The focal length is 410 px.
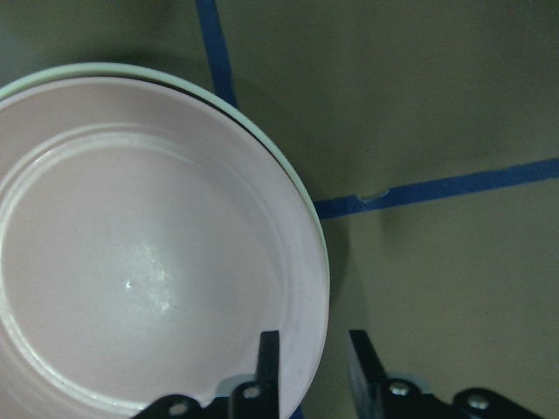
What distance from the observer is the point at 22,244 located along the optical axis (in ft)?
0.712

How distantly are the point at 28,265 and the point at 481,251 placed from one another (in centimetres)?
24.6

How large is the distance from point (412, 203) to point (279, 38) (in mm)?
107

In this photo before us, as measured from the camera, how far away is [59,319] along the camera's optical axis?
0.229 m

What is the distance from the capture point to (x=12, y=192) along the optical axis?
0.676 feet

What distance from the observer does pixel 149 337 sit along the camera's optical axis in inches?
9.06

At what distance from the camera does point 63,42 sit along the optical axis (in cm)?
19.9

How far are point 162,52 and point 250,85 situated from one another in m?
0.046

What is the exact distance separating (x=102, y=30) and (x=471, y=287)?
233 millimetres

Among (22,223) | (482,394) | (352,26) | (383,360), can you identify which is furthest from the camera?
(383,360)

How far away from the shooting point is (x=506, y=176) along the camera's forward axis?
20.9 centimetres

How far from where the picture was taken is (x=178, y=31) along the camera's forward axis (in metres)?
0.196

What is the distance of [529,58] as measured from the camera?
0.193 m

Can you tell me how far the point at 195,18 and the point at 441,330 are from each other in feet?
0.693

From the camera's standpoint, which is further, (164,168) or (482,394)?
(164,168)

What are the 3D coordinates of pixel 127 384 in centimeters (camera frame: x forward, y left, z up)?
(23.8, 9.3, -10.3)

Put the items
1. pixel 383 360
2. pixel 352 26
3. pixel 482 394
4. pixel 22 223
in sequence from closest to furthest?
pixel 482 394, pixel 352 26, pixel 22 223, pixel 383 360

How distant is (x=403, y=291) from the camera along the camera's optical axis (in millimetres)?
228

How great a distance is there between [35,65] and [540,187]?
0.263 meters

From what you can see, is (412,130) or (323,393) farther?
(323,393)

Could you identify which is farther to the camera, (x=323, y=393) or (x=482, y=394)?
(x=323, y=393)

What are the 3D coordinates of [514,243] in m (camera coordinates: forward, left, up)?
(0.219, -0.123, -0.019)

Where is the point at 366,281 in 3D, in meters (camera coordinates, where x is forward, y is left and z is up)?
(0.227, -0.044, -0.040)
